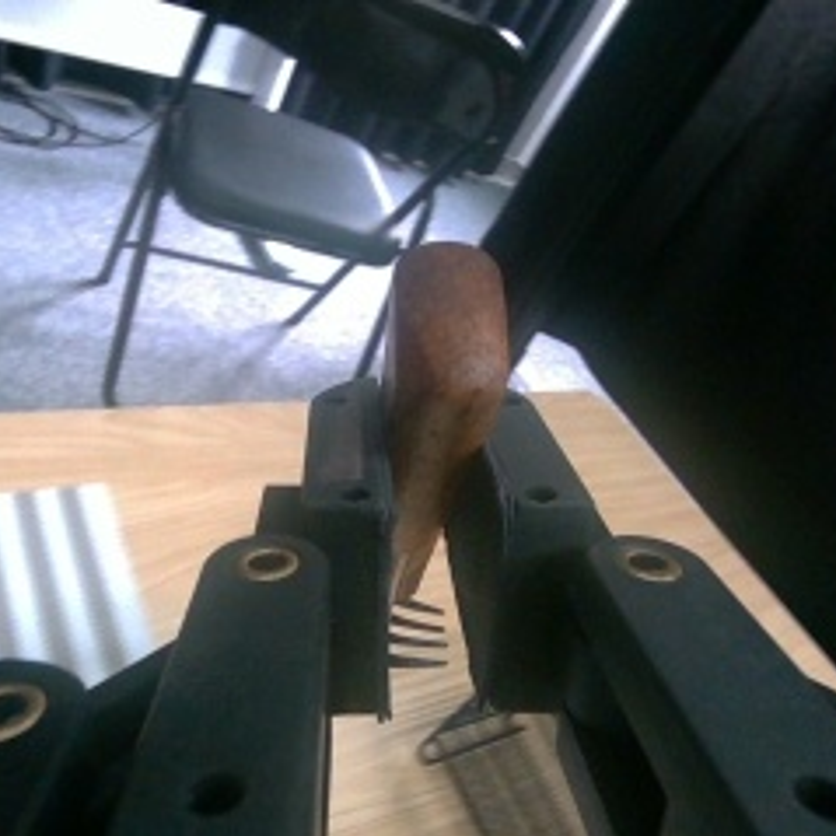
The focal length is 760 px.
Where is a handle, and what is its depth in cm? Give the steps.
Location: (442, 376)
Edges: (390, 423), (494, 423)
Span in pixels = 494 − 390 = 104 px
Real span ≈ 1.2 cm
Depth = focal length × real span / span in pixels = 760 × 1.2 / 104 = 8.8 cm
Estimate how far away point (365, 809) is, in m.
0.353
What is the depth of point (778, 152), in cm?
138.2
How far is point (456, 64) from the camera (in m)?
0.935
